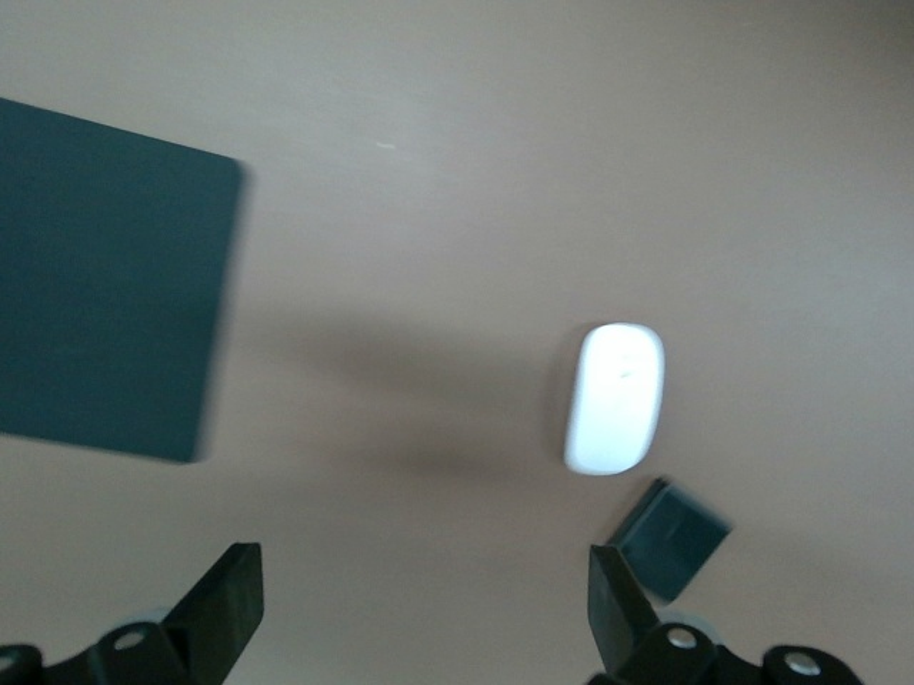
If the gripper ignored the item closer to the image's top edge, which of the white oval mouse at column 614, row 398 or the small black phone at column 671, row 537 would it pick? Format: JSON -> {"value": "the small black phone"}
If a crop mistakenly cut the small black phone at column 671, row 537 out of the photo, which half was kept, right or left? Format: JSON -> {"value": "left"}
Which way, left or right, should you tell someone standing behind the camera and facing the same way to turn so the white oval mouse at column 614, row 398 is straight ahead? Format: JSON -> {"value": "right"}
